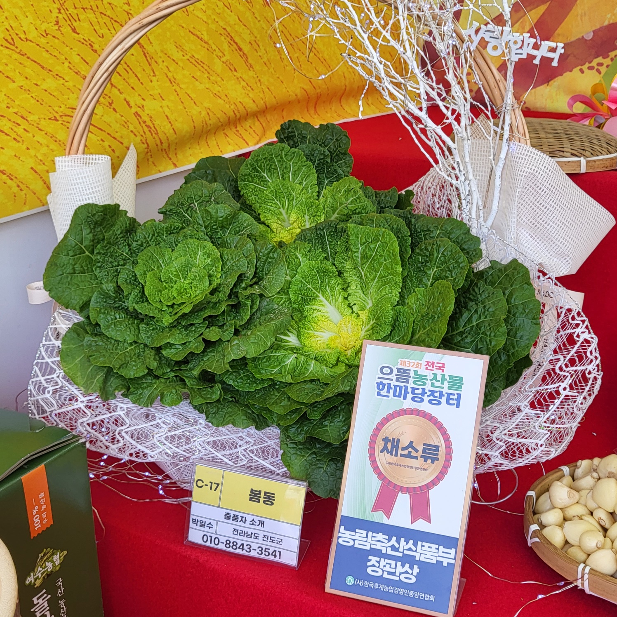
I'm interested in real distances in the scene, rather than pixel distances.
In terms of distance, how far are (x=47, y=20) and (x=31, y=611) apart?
38.6 inches

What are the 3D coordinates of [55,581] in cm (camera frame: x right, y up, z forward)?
(-33, -35, 80)

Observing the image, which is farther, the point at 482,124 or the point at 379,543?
the point at 482,124

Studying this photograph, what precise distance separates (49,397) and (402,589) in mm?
569

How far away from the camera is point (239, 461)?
87 cm

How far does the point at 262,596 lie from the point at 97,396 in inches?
14.7

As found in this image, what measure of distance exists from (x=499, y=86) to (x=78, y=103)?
0.65 m

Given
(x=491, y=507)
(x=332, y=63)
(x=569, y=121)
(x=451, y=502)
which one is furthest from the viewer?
(x=332, y=63)

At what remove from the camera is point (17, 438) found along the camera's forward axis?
0.78m

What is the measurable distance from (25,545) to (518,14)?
1935 mm

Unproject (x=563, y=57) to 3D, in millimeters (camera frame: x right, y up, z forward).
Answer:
(793, 782, 1913)

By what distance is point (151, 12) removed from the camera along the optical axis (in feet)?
2.92

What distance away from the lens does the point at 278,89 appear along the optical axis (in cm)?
171

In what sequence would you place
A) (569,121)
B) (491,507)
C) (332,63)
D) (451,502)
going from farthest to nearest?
(332,63)
(569,121)
(491,507)
(451,502)

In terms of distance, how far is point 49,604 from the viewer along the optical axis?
791 mm

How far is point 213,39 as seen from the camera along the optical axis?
148cm

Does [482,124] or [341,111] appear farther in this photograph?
[341,111]

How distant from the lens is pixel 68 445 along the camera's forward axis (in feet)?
2.59

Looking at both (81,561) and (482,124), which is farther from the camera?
(482,124)

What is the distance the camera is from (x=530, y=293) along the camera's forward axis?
0.83 metres

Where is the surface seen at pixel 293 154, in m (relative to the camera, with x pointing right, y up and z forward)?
(-0.02, 0.25, 1.00)

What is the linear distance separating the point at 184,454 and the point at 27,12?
0.82 m

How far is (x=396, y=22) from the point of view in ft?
5.56
